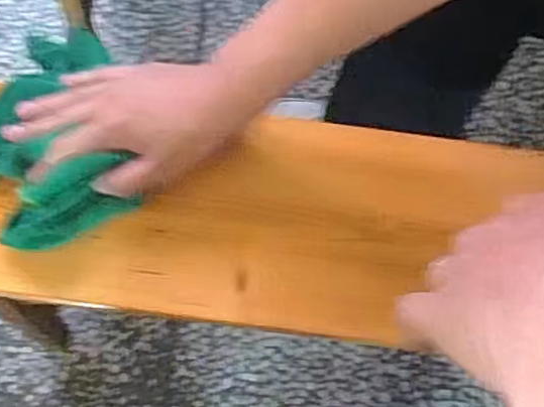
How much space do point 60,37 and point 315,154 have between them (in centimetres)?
65.8

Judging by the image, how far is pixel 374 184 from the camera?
0.49 m

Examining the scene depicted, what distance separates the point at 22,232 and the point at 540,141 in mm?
811

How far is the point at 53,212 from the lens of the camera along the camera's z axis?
447 mm

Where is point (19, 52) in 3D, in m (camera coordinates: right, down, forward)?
(-0.394, -0.236, 0.966)

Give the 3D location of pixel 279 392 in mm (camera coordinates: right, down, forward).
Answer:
(10, 259, 858)

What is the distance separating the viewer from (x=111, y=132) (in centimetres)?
44.0

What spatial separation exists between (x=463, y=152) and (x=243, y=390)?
19.63 inches

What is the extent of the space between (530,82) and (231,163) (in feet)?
2.27

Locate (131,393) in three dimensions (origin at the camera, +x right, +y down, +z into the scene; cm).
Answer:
(-19.2, 26.0, 85.0)

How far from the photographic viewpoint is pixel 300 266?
47.4cm

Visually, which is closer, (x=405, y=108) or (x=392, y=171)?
(x=392, y=171)

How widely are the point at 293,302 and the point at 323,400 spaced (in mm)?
437

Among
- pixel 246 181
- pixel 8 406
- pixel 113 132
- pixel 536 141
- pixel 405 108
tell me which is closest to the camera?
pixel 113 132

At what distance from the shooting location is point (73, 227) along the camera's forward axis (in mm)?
454

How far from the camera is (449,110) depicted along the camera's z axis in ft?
2.34

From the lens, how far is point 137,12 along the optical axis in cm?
99.9

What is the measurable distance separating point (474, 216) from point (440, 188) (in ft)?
0.11

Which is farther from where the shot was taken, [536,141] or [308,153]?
[536,141]

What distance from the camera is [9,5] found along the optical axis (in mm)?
989

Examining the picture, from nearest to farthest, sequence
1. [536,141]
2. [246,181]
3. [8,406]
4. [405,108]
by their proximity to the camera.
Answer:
[246,181] → [405,108] → [8,406] → [536,141]

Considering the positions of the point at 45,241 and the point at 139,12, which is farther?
the point at 139,12

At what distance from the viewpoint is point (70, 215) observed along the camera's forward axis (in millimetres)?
453
